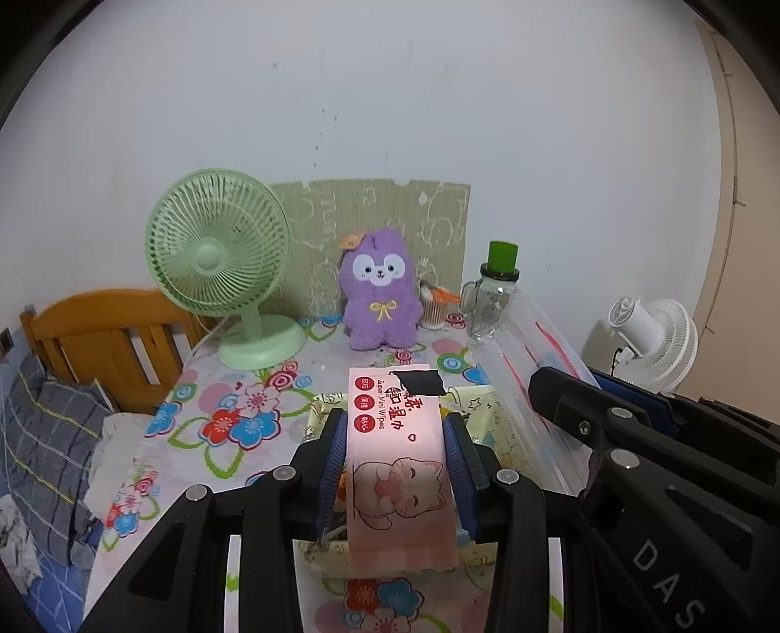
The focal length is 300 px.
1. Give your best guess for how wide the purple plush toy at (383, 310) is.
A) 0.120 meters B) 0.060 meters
A)
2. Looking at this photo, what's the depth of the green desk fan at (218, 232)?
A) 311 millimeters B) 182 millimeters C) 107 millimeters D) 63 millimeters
A)
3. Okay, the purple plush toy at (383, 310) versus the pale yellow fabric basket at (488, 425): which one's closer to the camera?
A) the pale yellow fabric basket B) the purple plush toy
A)
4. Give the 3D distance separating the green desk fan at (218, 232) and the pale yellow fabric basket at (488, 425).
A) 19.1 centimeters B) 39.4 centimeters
B)
